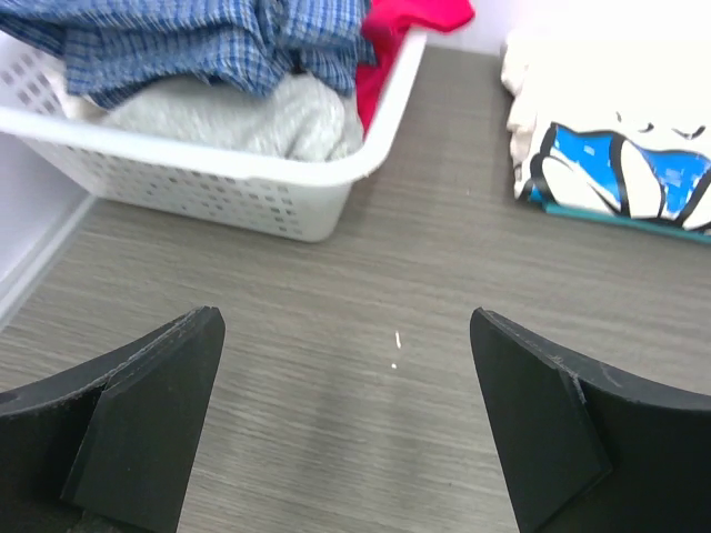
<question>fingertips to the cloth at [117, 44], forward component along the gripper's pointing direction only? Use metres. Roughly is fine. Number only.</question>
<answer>0.16</answer>
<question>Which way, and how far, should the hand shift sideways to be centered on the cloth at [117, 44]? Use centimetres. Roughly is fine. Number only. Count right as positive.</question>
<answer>-12</answer>
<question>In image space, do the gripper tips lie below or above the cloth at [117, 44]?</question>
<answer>below</answer>
